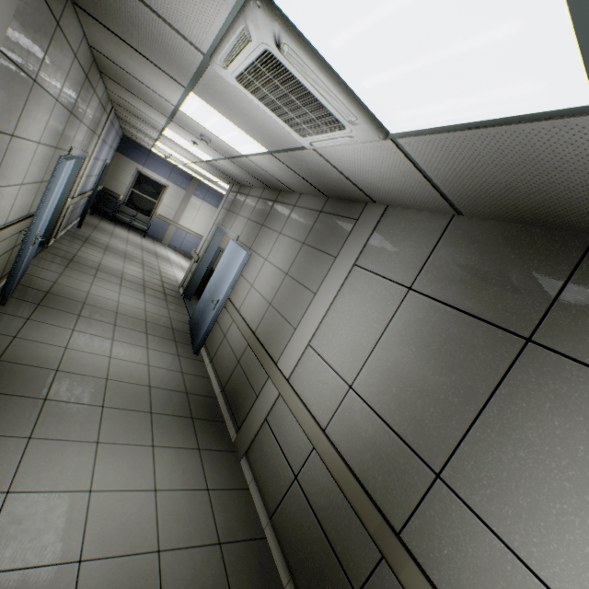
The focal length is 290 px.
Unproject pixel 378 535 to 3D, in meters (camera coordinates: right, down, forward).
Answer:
(0.56, 1.59, 1.95)

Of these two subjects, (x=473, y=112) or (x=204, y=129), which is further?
(x=204, y=129)

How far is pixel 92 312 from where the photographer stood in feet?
15.7

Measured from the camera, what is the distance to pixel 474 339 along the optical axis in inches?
77.7

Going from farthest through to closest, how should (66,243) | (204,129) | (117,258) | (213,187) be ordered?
(213,187) > (117,258) > (66,243) > (204,129)

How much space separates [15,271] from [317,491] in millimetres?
4348

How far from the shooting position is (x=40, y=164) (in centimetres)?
348

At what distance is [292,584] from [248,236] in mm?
4974

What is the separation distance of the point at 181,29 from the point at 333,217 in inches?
91.8

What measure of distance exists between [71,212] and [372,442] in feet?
28.6

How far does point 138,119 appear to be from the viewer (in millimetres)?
6098

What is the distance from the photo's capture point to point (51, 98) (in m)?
2.94

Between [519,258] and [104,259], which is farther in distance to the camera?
[104,259]

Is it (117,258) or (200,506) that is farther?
(117,258)

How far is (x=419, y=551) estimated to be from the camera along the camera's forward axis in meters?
1.79

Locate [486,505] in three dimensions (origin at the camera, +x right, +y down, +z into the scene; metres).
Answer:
(1.06, 1.16, 1.62)

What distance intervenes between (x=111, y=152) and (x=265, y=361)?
10.5 metres

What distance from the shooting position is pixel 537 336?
1.72 meters

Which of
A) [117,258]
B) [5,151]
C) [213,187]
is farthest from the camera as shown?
[213,187]

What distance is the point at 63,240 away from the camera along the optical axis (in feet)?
23.6

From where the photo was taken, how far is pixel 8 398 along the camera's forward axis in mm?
2676

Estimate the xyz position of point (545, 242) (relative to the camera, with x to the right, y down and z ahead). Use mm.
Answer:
(1581, -328, 1856)

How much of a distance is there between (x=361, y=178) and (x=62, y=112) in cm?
355
